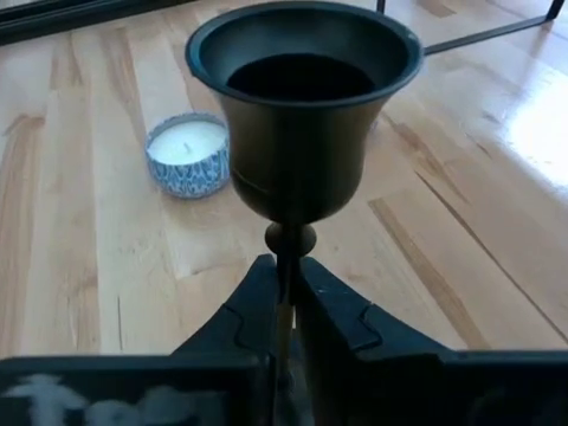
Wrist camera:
In this photo, of point (458, 28) and point (13, 238), the more distant one is point (458, 28).
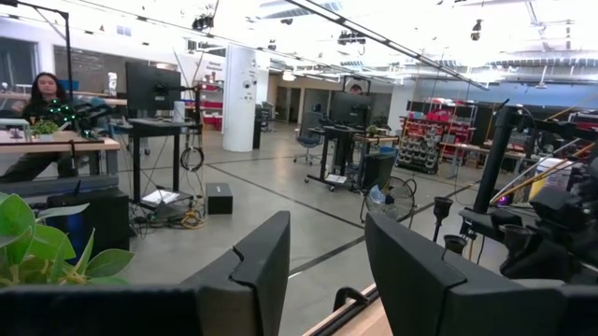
In this photo, of point (459, 54) and point (332, 187), the more distant one is point (459, 54).
